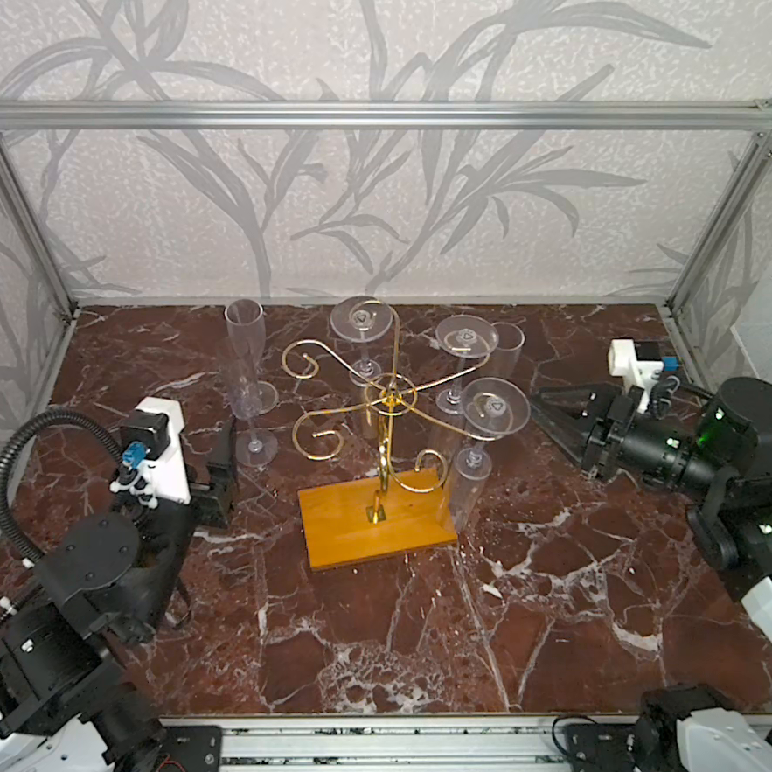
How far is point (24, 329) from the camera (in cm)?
115.0
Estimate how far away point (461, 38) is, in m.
0.908
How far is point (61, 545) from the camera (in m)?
0.454
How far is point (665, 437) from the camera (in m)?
0.599
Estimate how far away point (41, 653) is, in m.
0.477
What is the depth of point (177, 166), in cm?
105.4
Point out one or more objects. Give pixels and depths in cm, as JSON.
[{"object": "aluminium frame struts", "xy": [1, 118], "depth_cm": 96.0}]
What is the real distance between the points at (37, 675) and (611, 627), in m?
0.707
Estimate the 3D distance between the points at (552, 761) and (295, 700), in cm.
31.6
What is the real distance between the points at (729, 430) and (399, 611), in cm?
50.0
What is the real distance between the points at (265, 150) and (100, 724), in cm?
80.9
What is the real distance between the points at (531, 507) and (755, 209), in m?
0.621
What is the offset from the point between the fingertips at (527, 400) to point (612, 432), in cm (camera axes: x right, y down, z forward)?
5.2, 2.3, -8.8
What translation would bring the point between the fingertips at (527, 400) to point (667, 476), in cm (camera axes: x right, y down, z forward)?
10.7, 6.4, -7.9
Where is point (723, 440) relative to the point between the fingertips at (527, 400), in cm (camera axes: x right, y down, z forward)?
12.8, 2.4, -13.2
